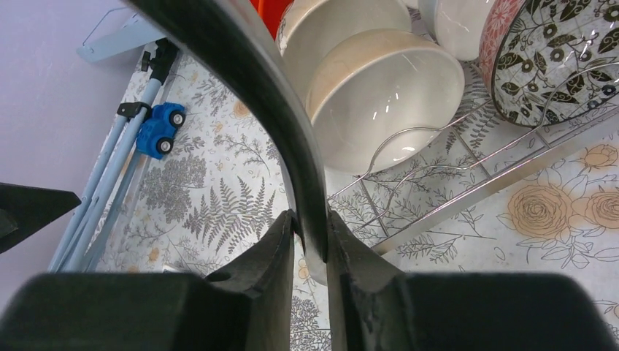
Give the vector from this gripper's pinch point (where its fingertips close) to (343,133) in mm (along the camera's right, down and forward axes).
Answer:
(25, -54, 97)

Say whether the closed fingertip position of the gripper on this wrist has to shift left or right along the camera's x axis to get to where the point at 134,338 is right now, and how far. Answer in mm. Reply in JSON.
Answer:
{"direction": "left", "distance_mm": 16}

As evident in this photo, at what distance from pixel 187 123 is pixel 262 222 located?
0.244 meters

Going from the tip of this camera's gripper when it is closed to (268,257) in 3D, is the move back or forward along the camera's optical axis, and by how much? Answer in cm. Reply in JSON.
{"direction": "back", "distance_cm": 5.9}

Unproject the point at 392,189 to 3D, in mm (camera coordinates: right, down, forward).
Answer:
(76, 10, 300)

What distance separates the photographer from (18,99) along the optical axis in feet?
1.860

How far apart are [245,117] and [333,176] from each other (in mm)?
176

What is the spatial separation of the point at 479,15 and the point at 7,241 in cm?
38.2

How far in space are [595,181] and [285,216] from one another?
23.4 cm

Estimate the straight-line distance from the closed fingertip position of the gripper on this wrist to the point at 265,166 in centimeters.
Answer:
25.1

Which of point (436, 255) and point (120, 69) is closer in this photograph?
point (436, 255)

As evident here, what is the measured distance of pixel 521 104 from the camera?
21.9 centimetres

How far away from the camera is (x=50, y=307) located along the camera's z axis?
1.26 inches

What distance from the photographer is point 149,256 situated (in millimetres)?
450

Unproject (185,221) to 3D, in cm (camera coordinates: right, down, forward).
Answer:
(-17.6, 5.8, 43.5)

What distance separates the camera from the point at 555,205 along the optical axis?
23.2 cm

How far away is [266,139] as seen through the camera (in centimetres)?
40.6

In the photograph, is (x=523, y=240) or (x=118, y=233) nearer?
(x=523, y=240)

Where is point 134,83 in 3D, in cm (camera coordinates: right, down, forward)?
(-37.2, -20.0, 65.5)

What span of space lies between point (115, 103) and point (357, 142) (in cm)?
66.2

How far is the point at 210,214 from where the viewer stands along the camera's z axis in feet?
1.357

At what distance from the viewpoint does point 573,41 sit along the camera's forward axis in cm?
21.4

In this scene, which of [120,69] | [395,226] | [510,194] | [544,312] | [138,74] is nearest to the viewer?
[544,312]

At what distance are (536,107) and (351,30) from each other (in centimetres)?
14.3

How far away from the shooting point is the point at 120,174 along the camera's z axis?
1.690 ft

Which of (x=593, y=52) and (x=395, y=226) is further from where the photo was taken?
(x=395, y=226)

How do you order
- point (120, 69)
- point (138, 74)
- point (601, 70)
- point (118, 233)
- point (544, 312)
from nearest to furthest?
point (544, 312) < point (601, 70) < point (118, 233) < point (138, 74) < point (120, 69)
